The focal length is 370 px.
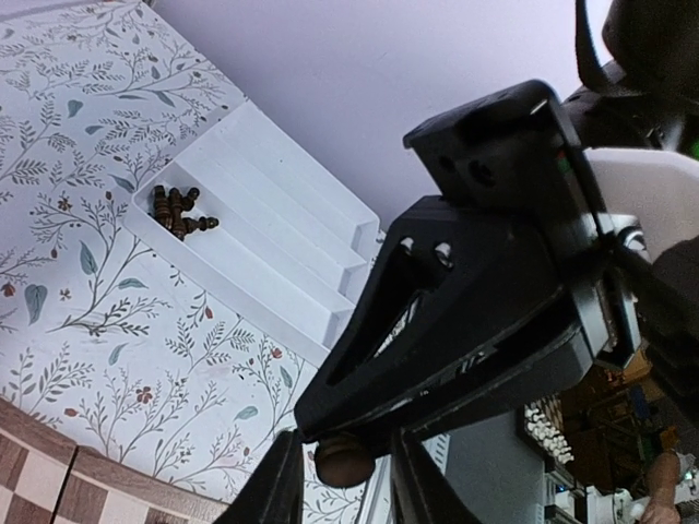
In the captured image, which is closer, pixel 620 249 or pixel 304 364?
pixel 620 249

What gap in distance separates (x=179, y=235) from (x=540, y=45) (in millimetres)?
540

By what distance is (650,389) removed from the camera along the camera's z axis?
2.394 meters

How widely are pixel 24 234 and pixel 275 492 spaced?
308mm

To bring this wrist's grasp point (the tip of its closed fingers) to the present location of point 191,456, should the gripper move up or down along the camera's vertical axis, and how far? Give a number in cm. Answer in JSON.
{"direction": "down", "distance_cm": 10.7}

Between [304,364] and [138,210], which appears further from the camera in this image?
[304,364]

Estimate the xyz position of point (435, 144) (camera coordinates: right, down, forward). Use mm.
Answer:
(26, -33, 103)

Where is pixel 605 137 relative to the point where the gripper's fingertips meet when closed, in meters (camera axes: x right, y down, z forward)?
(0.087, -0.092, 0.006)

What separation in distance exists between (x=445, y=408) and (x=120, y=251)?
0.308 metres

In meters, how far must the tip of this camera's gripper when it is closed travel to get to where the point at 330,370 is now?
0.022

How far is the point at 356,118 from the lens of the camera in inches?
22.97

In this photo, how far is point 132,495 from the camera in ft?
0.601

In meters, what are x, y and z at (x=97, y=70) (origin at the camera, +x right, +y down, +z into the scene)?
(-0.310, -0.232, 0.353)

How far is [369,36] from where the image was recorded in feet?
1.642

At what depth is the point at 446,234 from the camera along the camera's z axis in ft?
0.328

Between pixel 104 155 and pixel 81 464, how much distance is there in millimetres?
291

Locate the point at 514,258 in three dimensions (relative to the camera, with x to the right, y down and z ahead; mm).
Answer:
(38, 0, 78)

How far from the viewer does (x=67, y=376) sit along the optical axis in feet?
0.693

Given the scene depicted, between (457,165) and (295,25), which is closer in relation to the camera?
(457,165)

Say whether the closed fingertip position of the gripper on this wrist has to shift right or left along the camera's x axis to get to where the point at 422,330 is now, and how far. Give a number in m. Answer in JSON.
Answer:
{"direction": "right", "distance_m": 0.017}

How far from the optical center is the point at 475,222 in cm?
9.1

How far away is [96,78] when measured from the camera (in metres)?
0.348

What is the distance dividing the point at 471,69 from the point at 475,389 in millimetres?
534

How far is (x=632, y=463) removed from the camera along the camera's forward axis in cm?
203.3

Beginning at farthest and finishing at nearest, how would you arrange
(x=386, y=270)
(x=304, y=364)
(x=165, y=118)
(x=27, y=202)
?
1. (x=165, y=118)
2. (x=304, y=364)
3. (x=27, y=202)
4. (x=386, y=270)

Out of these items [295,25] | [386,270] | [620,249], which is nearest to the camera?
[620,249]

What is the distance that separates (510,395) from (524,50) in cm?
54.2
